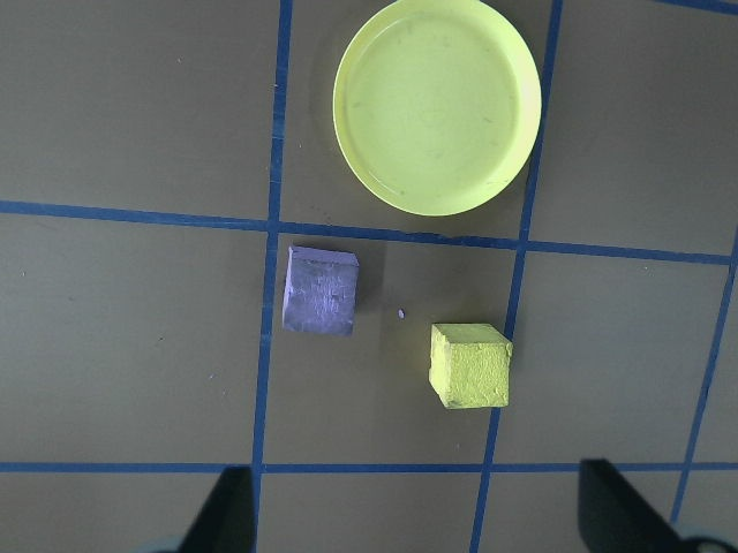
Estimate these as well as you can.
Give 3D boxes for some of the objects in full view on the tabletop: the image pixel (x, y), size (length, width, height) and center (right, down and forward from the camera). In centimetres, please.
- yellow cube: [469, 362]; [6.5, 6.1, 6.3]; [9.0, 7.9, 50.0] cm

